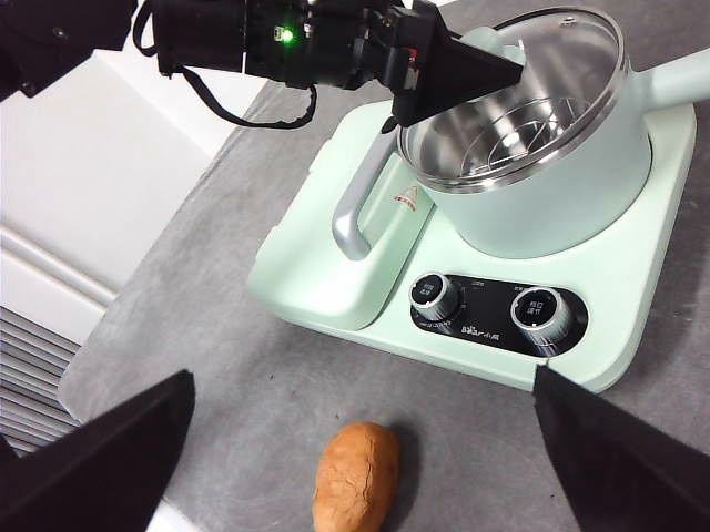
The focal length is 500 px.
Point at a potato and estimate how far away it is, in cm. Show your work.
Location: (358, 468)
Edge pixels: (317, 473), (395, 484)
Size in pixels = √((395 − 317)² + (484 − 473)²) = 79 px
Actual size ≈ 5.8 cm
Distance = focal length × actual size / size in pixels = 500 × 5.8 / 79 = 36.7 cm
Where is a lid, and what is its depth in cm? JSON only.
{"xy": [484, 144], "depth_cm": 36.8}
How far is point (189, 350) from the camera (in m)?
0.660
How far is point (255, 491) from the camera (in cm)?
46.3
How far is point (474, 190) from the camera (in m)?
0.319
